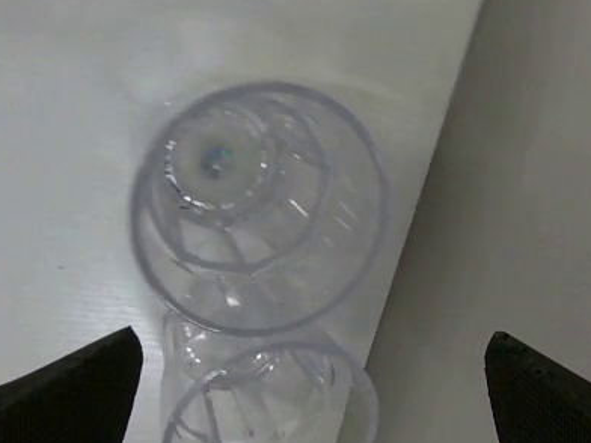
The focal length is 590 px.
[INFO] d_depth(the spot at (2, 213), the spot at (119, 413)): 11.6 centimeters
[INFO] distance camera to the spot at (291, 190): 28.4 centimeters
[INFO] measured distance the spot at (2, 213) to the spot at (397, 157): 17.9 centimeters
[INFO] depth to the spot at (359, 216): 29.9 centimeters
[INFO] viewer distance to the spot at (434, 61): 28.6 centimeters
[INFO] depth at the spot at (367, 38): 27.3 centimeters
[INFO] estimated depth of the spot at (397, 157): 29.5 centimeters
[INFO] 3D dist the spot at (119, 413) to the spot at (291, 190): 16.6 centimeters
